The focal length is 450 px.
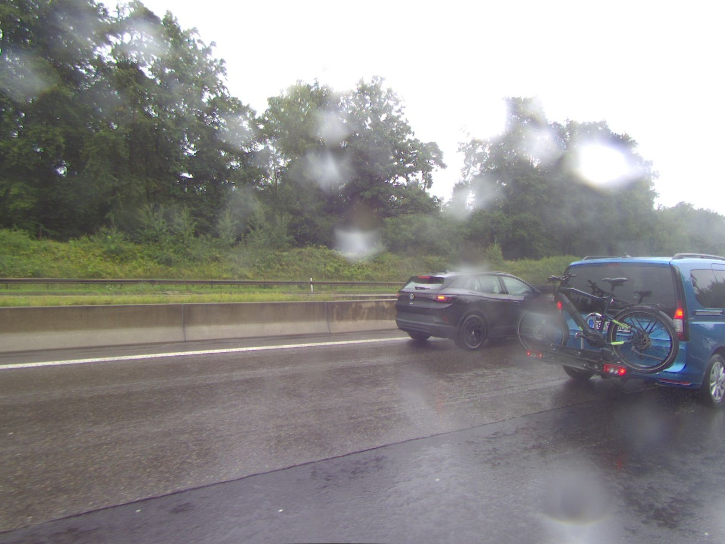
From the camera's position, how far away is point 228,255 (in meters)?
36.8

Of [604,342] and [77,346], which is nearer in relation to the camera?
[604,342]

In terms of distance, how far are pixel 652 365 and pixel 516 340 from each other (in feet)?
5.09

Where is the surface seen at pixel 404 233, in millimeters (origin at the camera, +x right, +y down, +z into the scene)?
(5828, -5191, 62458)

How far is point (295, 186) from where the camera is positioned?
5082 centimetres

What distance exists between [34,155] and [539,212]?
224 ft

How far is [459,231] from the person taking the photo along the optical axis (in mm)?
65544

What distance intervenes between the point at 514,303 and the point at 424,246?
56372 mm

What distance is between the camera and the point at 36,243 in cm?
3008

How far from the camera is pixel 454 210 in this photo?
224 ft

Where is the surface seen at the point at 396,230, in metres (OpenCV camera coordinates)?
(5.04, -6.07, 68.15)

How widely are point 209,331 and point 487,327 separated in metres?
6.01

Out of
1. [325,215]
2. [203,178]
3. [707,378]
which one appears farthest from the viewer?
[325,215]

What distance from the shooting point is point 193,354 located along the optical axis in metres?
9.36

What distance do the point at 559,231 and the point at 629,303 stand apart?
7649cm

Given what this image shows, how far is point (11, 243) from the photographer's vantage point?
28762mm

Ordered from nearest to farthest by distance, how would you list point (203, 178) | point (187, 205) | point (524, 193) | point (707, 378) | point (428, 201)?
point (707, 378) < point (187, 205) < point (203, 178) < point (428, 201) < point (524, 193)

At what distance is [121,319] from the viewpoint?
8.65 m

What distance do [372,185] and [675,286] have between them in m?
45.8

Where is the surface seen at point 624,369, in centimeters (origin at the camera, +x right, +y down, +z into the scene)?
(283, 102, 500)

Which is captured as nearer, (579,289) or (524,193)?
(579,289)

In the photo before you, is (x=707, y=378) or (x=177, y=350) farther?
(x=177, y=350)

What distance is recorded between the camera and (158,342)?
8799 mm
